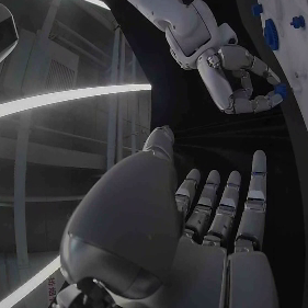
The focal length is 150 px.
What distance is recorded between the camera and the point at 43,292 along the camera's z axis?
4.685ft

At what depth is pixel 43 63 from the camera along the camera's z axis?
1.797 m

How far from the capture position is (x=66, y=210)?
7.517 feet

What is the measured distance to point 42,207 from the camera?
79.63 inches

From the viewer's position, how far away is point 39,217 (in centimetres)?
196.4

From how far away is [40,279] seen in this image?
1.027 m

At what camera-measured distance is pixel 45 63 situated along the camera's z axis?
1826 mm

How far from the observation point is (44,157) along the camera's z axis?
161.5 centimetres
